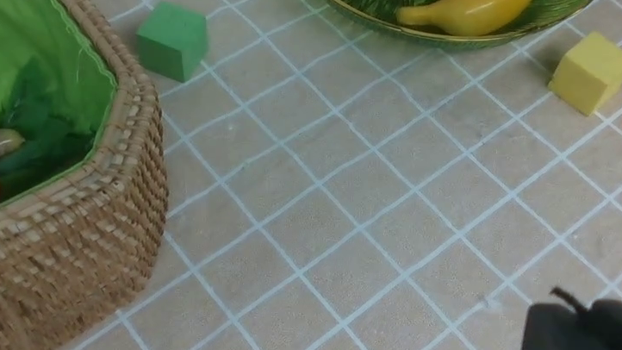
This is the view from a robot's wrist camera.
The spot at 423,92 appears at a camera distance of 57.1 centimeters.
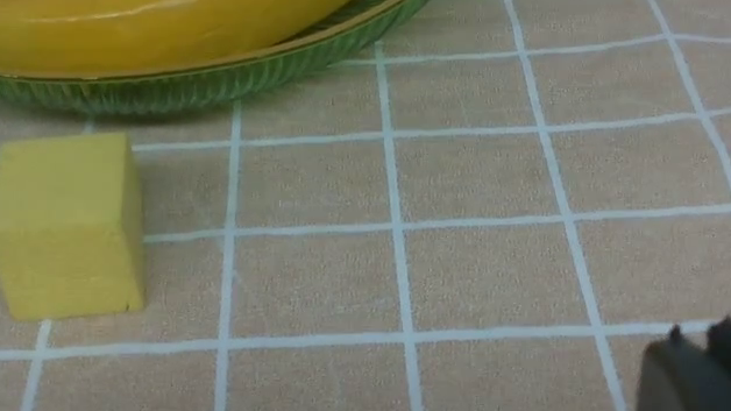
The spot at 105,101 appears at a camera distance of 31.4 centimeters.
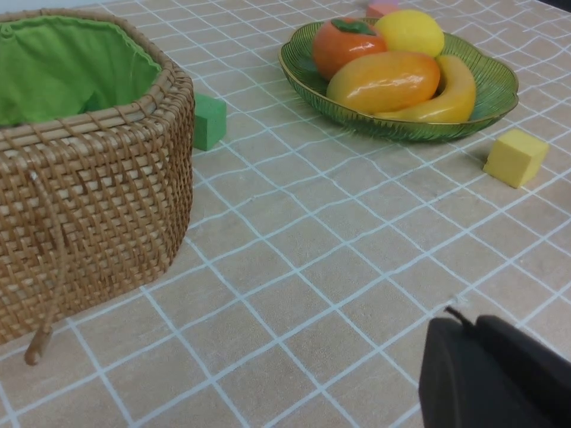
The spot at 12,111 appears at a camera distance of 38.9 centimeters.
